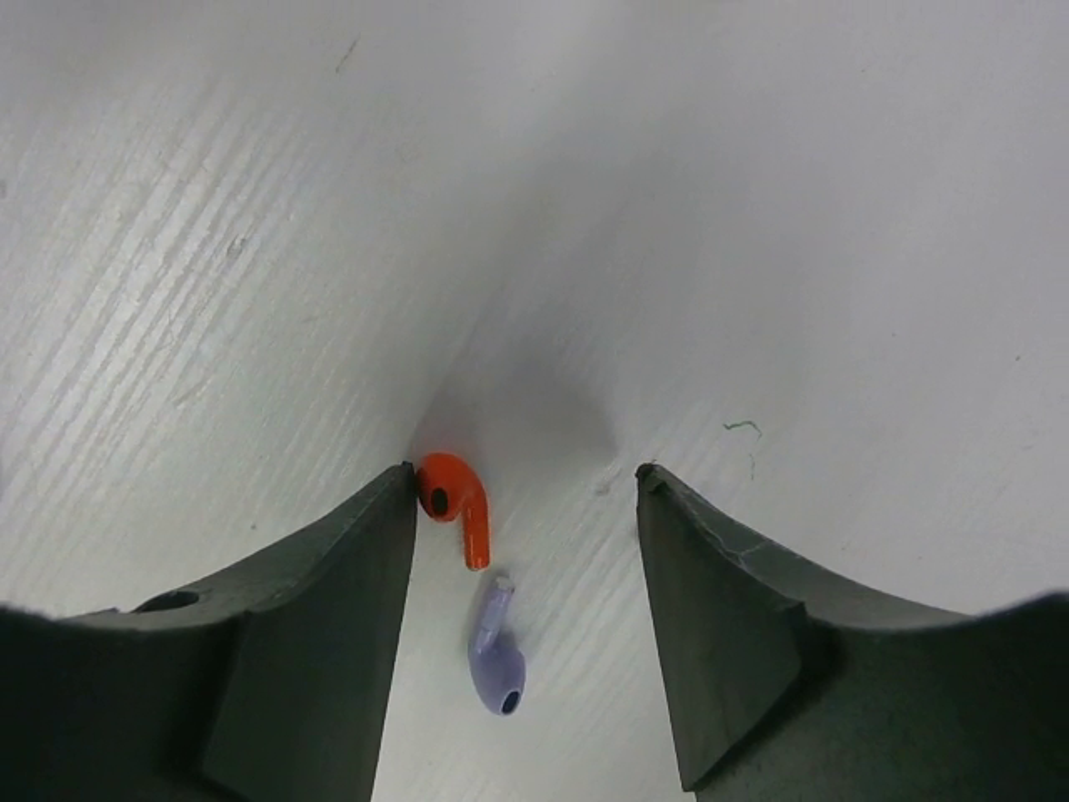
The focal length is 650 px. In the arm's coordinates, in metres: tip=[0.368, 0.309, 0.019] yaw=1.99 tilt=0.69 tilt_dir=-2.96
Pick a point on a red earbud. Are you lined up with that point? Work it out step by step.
Red earbud: at (455, 503)
Going straight down, the gripper lands at: (520, 466)
Offset right in the picture ≈ -0.016 m
Offset up in the picture ≈ -0.007 m
Picture right, in the arm's axes = (cos(yaw), sin(yaw)) = (cos(1.99), sin(1.99)) = (-0.407, 0.913)
Picture up, in the arm's axes = (-sin(yaw), cos(yaw)) = (-0.913, -0.407)
Move = offset right × picture right + offset up × picture up = -0.016 × (-0.407, 0.913) + (-0.007) × (-0.913, -0.407) = (0.013, -0.012) m
New position = tip + move = (0.368, 0.309) + (0.013, -0.012) = (0.381, 0.297) m
Distance to move = √(0.013² + (-0.012)²) = 0.018 m
Lined up (within 0.02 m)? 0.018 < 0.02, so yes
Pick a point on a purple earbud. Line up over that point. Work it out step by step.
Purple earbud: at (496, 657)
Going straight down, the gripper lands at: (520, 466)
Offset right in the picture ≈ -0.006 m
Offset up in the picture ≈ -0.051 m
Picture right, in the arm's axes = (cos(yaw), sin(yaw)) = (cos(1.99), sin(1.99)) = (-0.407, 0.913)
Picture up, in the arm's axes = (-sin(yaw), cos(yaw)) = (-0.913, -0.407)
Move = offset right × picture right + offset up × picture up = -0.006 × (-0.407, 0.913) + (-0.051) × (-0.913, -0.407) = (0.049, 0.015) m
New position = tip + move = (0.368, 0.309) + (0.049, 0.015) = (0.417, 0.324) m
Distance to move = √(0.049² + 0.015²) = 0.051 m
Already lined up (within 0.02 m)? 0.051 ≥ 0.02, so no
